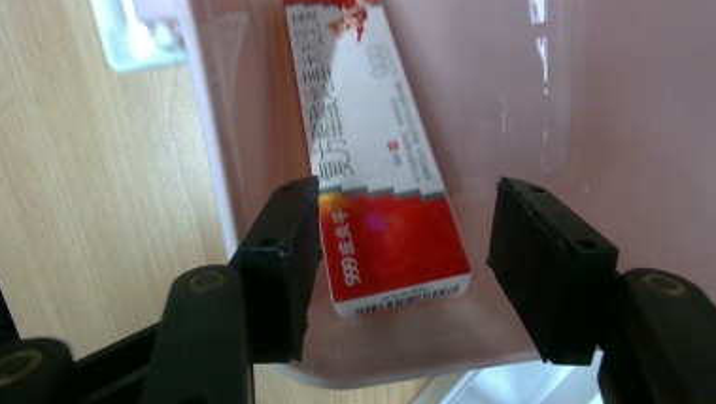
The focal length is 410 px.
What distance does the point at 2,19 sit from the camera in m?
0.195

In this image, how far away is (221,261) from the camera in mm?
235

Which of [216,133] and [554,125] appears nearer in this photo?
[216,133]

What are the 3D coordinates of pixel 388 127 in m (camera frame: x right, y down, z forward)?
(0.012, -0.029, 0.160)

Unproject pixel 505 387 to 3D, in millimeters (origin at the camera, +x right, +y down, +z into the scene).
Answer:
(97, 122, 270)

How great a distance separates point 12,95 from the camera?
0.205 meters

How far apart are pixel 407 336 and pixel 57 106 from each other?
0.206 metres

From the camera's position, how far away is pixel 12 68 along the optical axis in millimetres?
202

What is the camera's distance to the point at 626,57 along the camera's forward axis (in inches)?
7.68

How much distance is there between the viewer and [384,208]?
149 millimetres

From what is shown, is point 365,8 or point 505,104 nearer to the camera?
point 365,8

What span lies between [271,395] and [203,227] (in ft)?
0.388

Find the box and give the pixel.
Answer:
(647, 108)

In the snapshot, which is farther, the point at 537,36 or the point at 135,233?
the point at 135,233

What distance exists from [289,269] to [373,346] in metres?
0.059

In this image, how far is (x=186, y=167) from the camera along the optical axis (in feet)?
0.719

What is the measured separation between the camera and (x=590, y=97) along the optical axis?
0.211m

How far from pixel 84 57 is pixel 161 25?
15.4 centimetres
